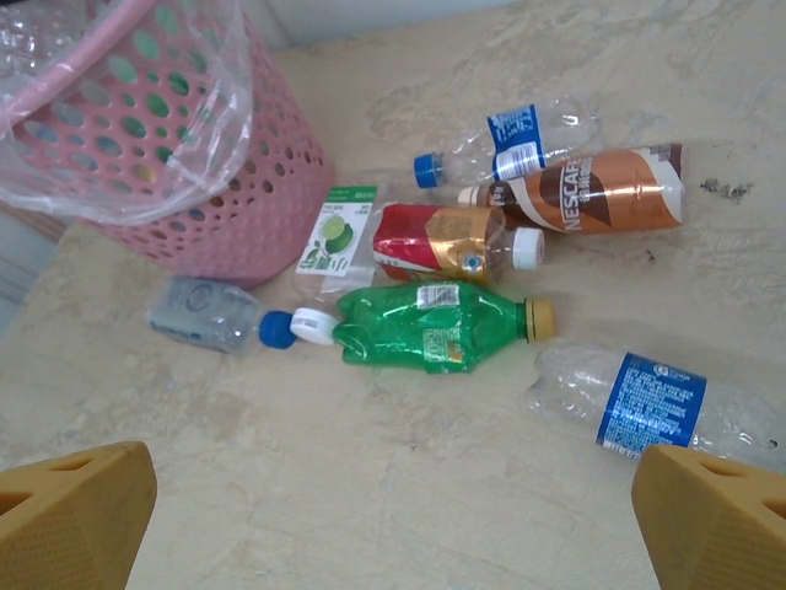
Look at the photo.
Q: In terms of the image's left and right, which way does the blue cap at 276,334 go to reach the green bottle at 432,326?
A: right
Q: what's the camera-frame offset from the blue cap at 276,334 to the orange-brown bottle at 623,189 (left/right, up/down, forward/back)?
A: 24.7 cm right, 10.2 cm up and 8.5 cm back
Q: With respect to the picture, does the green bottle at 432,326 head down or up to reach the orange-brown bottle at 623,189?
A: up
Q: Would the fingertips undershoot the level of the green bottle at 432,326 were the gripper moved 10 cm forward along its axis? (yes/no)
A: yes
